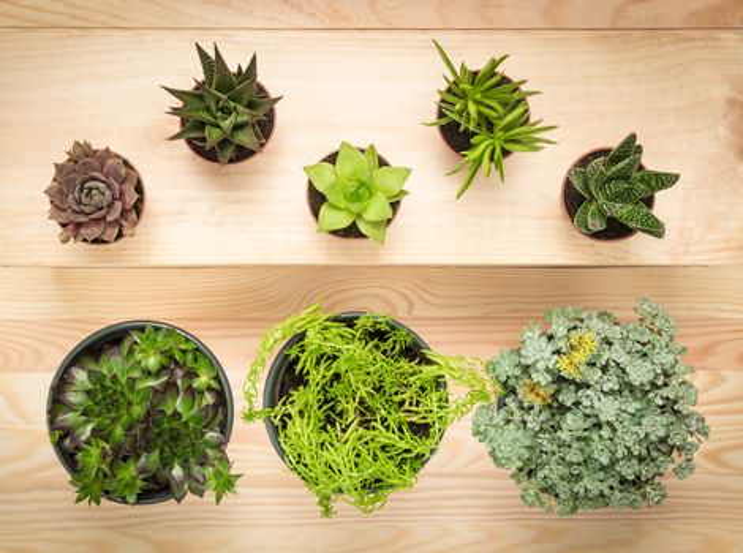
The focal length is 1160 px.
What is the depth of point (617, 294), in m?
0.740
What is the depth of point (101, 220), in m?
0.688
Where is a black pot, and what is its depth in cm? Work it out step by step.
Location: (114, 338)
Endpoints: (51, 384), (231, 395)
Span in the image = √((231 - 51)² + (395 - 384)²) = 180 px
Actual span ≈ 10.8 cm
Depth = focal length × actual span / span in the image = 1160 × 10.8 / 180 = 69.6 cm
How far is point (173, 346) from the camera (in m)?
0.681
